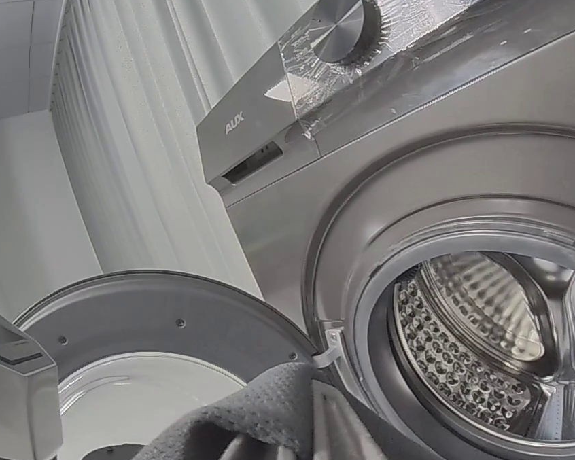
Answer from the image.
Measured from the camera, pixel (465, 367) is 20.3 inches away.
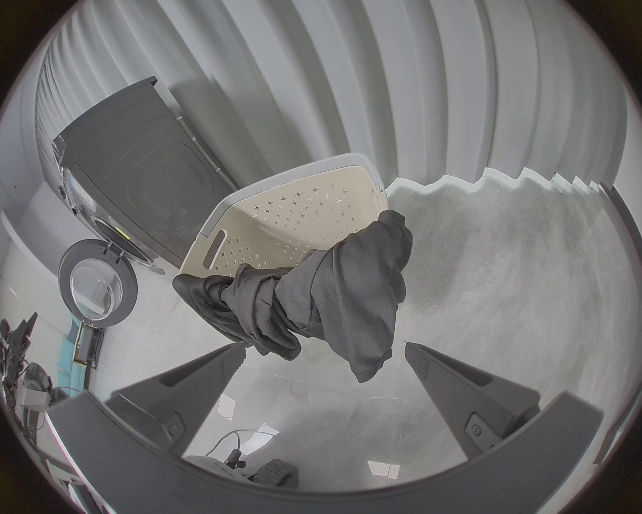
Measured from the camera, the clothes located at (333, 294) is 5.9 inches away.
